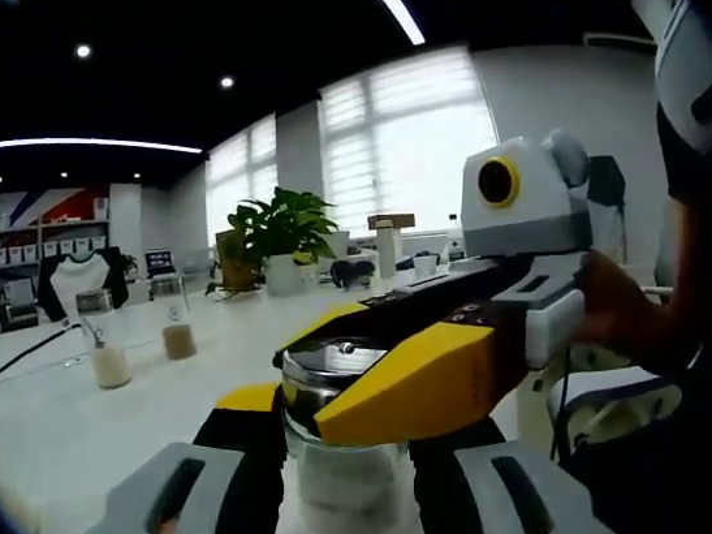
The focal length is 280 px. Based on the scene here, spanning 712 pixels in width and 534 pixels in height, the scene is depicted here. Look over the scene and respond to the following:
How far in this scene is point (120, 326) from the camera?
51.3 cm

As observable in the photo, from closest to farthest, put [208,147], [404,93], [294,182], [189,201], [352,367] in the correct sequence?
[352,367] < [404,93] < [294,182] < [208,147] < [189,201]

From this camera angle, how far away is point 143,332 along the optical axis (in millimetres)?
470

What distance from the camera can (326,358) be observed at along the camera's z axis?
0.08 metres

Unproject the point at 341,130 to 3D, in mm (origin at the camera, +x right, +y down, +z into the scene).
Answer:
(-142, -1396, 2567)

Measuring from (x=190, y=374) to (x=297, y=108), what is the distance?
3.20 meters

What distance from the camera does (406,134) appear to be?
2.26 meters

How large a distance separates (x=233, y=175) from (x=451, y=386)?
4072 millimetres

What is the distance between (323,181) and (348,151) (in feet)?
1.32

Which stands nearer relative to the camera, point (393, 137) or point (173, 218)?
point (393, 137)

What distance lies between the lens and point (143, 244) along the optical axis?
155.87 inches

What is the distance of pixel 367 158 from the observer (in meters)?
2.47

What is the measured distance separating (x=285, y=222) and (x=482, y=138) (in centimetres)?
190.8

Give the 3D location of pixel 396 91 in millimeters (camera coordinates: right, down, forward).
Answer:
(397, -1677, 2223)

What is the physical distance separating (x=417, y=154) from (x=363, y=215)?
0.77 m

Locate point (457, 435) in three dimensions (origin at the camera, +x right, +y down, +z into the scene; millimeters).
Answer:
(30, 50, 65)

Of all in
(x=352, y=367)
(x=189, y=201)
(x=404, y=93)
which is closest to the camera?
(x=352, y=367)

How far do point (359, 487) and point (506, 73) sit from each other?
264.4 cm

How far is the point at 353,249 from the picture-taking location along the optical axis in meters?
1.72

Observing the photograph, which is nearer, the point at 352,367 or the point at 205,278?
the point at 352,367

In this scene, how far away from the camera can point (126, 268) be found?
2194 millimetres

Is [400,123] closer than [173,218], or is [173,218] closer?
[400,123]

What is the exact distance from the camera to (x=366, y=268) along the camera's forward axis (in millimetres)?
838
